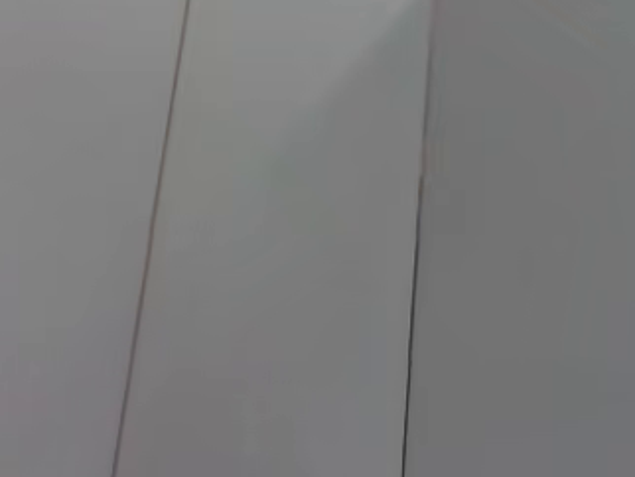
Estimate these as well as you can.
Question: Give me the depth of pixel [304, 117].
Options: 951 millimeters | 7950 millimeters | 1930 millimeters | 3917 millimeters
Answer: 951 millimeters

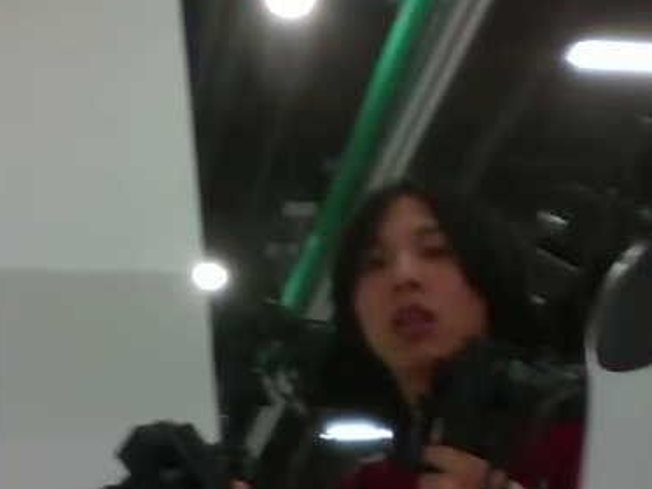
Question: Give me the depth of pixel [443, 337].
Options: 575 millimeters | 1161 millimeters
Answer: 1161 millimeters

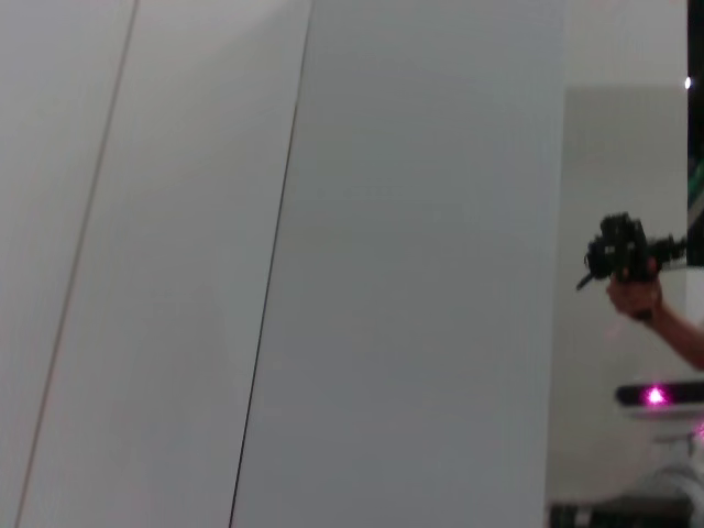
Question: Give me the depth of pixel [26, 442].
Options: 137 millimeters | 265 millimeters | 993 millimeters | 513 millimeters
Answer: 513 millimeters

